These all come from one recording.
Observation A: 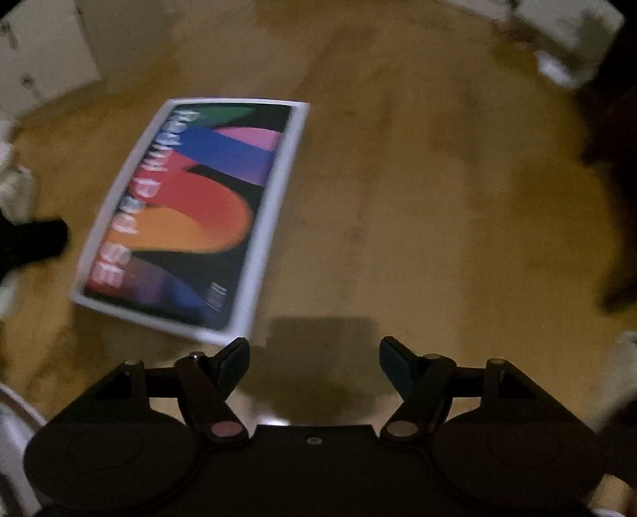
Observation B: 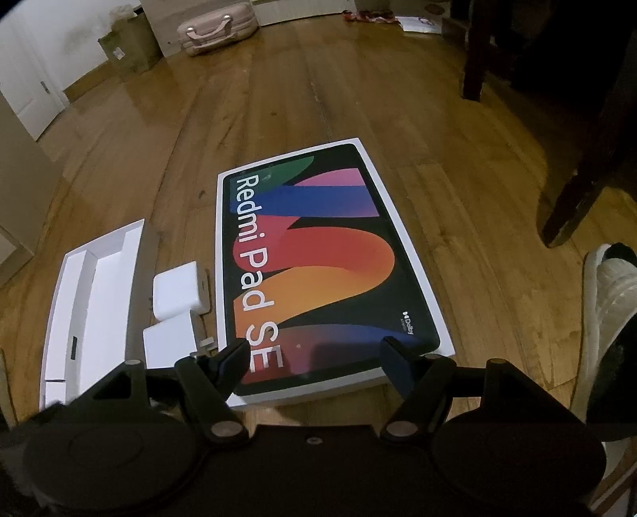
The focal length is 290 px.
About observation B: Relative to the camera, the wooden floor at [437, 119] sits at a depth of 0.36 m.
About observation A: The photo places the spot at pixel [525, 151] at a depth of 0.30 m.
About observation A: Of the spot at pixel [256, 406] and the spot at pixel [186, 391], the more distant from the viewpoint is the spot at pixel [256, 406].
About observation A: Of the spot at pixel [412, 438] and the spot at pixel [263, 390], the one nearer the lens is the spot at pixel [412, 438].
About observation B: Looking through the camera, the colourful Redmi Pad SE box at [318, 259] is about 0.22 m away.
